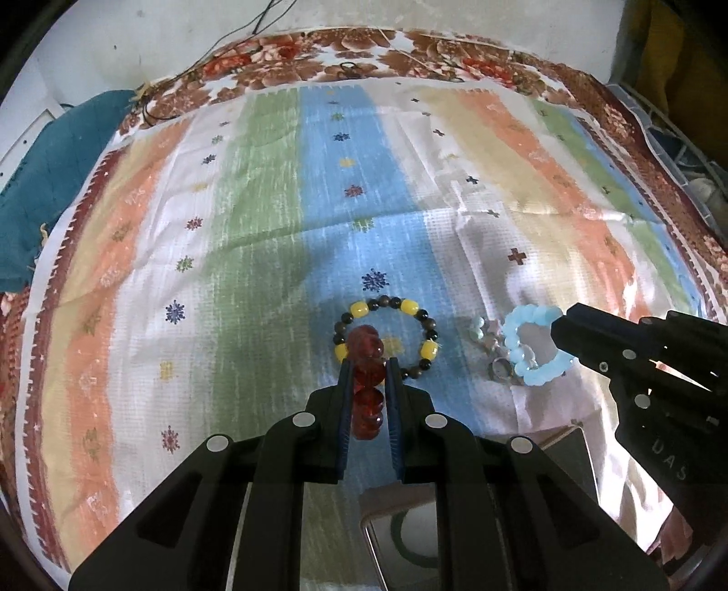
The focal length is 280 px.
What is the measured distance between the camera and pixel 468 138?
35.1 cm

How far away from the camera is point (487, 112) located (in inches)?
16.39

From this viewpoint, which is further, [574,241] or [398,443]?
[574,241]

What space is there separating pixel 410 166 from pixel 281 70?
47.5 cm

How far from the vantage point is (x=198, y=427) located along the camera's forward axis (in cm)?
17.1

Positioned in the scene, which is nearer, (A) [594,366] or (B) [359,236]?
(A) [594,366]

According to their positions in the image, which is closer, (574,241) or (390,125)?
(574,241)

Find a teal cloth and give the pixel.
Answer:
[37, 191]

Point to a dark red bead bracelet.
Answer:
[366,359]

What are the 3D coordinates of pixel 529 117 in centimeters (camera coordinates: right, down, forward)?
(34.4, -39.2, 43.0)

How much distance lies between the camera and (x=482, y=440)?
72 mm

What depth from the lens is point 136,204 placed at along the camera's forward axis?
281 millimetres

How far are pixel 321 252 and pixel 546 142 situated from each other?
480 millimetres

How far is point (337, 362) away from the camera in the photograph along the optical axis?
0.687ft

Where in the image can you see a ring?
[494,359]

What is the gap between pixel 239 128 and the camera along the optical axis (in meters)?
0.351

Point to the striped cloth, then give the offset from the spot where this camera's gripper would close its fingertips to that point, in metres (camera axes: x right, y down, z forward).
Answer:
[273,227], offset (-0.096, -0.107, 0.134)

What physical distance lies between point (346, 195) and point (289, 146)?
5.20 inches

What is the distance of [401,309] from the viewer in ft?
0.747

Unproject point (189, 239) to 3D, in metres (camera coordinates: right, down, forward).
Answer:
(-0.195, -0.066, 0.256)

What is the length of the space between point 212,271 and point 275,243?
2.71 inches
